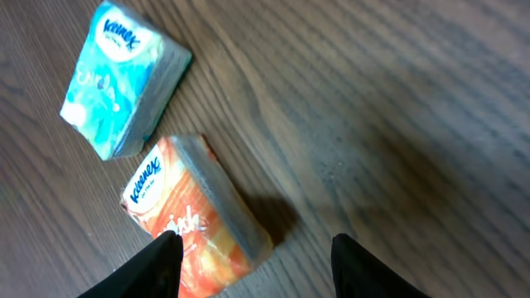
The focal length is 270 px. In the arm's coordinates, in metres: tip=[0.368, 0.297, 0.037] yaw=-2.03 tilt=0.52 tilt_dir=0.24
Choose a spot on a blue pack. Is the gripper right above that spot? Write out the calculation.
Blue pack: at (120, 79)
Spot straight below the gripper: (292, 214)
Error right in the picture ~ -0.084 m
Error up in the picture ~ 0.069 m
Picture right, in the arm's axes = (cos(yaw), sin(yaw)) = (cos(-2.03), sin(-2.03)) = (-0.443, -0.896)
Picture up, in the arm's axes = (-sin(yaw), cos(yaw)) = (0.896, -0.443)
Move = error right * picture right + error up * picture up = -0.084 * (-0.443, -0.896) + 0.069 * (0.896, -0.443) = (0.099, 0.045) m
Goal = tip + move = (0.368, 0.297) + (0.099, 0.045) = (0.467, 0.342) m
Distance to move = sqrt(0.099**2 + 0.045**2) = 0.109 m
Lined up (within 0.02 m)? 0.109 >= 0.02, so no
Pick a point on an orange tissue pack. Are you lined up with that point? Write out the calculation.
Orange tissue pack: at (195, 228)
Spot straight below the gripper: (292, 214)
Error right in the picture ~ -0.036 m
Error up in the picture ~ -0.001 m
Picture right, in the arm's axes = (cos(yaw), sin(yaw)) = (cos(-2.03), sin(-2.03)) = (-0.443, -0.896)
Picture up, in the arm's axes = (-sin(yaw), cos(yaw)) = (0.896, -0.443)
Move = error right * picture right + error up * picture up = -0.036 * (-0.443, -0.896) + (-0.001) * (0.896, -0.443) = (0.015, 0.033) m
Goal = tip + move = (0.368, 0.297) + (0.015, 0.033) = (0.383, 0.330) m
Distance to move = sqrt(0.015**2 + 0.033**2) = 0.036 m
Lined up (within 0.02 m)? 0.036 >= 0.02, so no
